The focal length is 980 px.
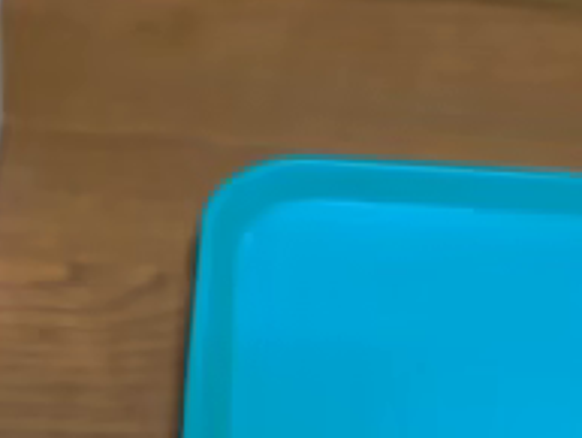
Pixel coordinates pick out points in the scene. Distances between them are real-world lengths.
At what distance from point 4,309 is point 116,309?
0.042 m

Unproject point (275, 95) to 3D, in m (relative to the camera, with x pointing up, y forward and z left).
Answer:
(0.063, 0.507, 0.007)

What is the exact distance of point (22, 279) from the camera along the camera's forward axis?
1.317 feet

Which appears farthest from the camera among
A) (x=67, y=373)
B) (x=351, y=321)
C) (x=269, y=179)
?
(x=269, y=179)

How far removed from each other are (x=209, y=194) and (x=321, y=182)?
51 mm

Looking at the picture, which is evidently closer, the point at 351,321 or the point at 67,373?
the point at 67,373

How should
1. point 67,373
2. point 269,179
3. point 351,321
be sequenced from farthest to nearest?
1. point 269,179
2. point 351,321
3. point 67,373

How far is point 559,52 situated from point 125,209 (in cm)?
27.8

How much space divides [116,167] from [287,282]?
104 millimetres

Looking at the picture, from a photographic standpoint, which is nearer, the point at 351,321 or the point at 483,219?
the point at 351,321

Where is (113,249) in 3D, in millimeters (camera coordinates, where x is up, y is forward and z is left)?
(-13, 417, 73)

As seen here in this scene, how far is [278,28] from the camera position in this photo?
554mm

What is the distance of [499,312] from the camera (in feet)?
1.323

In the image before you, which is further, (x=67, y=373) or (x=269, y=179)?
(x=269, y=179)

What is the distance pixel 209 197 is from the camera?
0.418 meters

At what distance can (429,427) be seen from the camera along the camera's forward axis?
359 millimetres

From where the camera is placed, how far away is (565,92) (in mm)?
535

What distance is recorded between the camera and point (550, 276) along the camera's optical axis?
1.387 feet

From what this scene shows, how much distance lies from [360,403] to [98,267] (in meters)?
0.123

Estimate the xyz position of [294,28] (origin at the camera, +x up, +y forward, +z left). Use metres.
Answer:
(0.106, 0.556, -0.003)

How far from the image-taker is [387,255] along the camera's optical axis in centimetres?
42.4

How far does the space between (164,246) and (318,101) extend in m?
0.130

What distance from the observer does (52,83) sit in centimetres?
49.8
